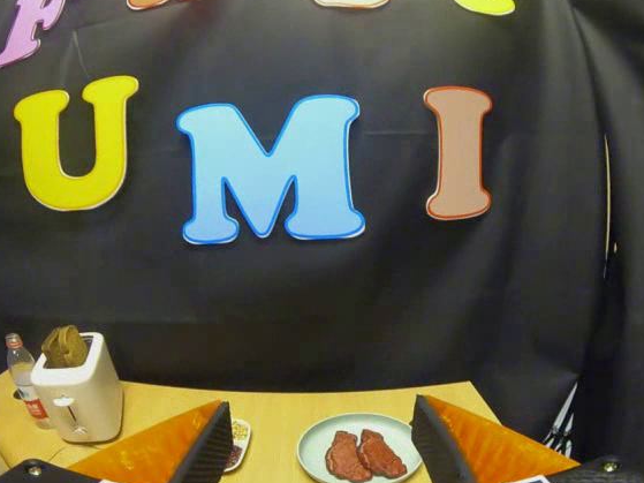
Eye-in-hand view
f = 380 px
| the point at (134, 346) depth | 69cm |
| the point at (122, 401) depth | 62cm |
| camera range to the point at (228, 323) | 70cm |
| the point at (98, 468)-the point at (36, 217) closer to camera | the point at (98, 468) |
